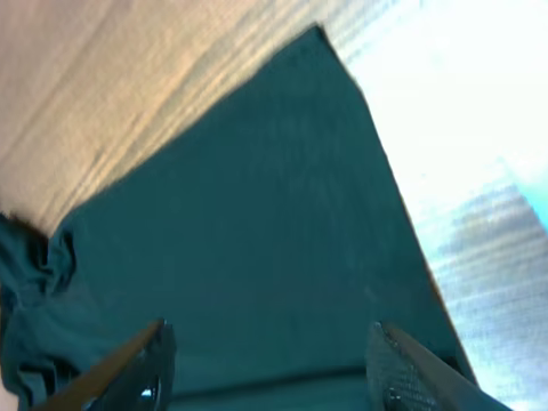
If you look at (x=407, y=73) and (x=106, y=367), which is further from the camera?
(x=407, y=73)

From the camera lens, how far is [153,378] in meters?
0.08

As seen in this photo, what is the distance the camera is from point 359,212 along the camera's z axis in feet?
0.76

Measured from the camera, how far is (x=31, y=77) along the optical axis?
1.336ft

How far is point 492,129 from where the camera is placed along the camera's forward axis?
7.12 inches

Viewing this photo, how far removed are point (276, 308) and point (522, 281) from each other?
6.16 inches

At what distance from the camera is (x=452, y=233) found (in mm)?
205

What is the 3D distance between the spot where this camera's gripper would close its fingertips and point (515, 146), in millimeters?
151

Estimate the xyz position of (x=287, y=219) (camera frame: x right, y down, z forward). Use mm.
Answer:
(9, 10, 260)

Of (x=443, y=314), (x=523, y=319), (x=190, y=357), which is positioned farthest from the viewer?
(x=190, y=357)

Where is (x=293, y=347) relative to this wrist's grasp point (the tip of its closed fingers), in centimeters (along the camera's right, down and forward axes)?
(1.6, 7.0, 17.8)

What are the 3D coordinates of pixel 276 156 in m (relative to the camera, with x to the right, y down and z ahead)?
(0.002, -0.034, 0.257)

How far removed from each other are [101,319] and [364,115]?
1.156 feet

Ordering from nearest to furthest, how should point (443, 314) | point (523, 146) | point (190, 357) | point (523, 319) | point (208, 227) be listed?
1. point (523, 146)
2. point (523, 319)
3. point (443, 314)
4. point (208, 227)
5. point (190, 357)

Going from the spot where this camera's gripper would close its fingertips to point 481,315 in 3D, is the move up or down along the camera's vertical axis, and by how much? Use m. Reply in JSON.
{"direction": "down", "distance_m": 0.026}

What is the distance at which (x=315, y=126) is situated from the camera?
0.24 m

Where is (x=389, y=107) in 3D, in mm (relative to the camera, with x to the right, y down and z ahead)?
(67, -56, 213)

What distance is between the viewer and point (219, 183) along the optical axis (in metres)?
0.29

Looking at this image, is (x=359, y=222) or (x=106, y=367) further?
(x=359, y=222)

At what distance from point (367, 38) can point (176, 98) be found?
0.517 feet

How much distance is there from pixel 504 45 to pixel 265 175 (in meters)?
0.16

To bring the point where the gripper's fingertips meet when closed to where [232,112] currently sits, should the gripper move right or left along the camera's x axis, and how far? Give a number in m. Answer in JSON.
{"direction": "left", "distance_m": 0.029}

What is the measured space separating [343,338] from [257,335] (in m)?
0.07

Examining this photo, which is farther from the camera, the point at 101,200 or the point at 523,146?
the point at 101,200

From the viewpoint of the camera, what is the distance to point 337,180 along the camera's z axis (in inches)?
9.31

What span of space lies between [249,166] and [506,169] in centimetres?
15.9

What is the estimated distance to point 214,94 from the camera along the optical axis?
27.7cm
